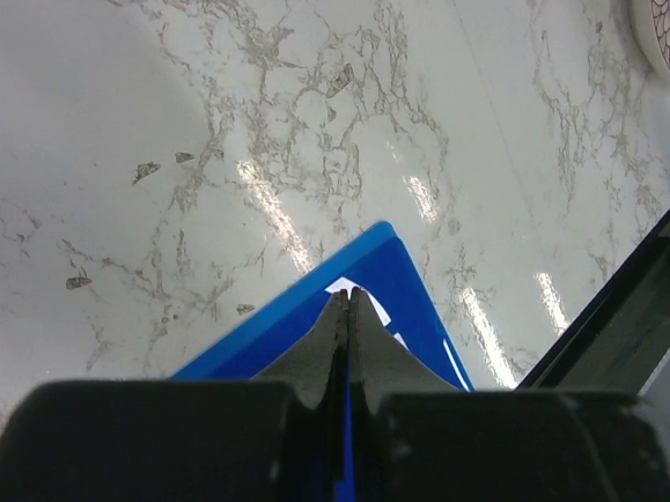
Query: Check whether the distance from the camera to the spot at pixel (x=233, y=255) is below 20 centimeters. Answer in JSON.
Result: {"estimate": false}
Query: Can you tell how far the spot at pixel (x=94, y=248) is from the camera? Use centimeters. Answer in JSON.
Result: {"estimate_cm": 22.3}
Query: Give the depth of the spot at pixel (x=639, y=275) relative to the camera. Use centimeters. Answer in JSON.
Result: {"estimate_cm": 48.0}
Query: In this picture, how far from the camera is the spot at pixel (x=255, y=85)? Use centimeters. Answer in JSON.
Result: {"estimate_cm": 25.2}
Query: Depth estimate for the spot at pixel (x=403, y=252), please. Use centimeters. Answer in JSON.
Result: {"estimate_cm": 31.2}
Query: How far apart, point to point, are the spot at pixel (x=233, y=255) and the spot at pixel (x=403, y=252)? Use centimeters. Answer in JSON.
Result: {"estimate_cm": 11.8}
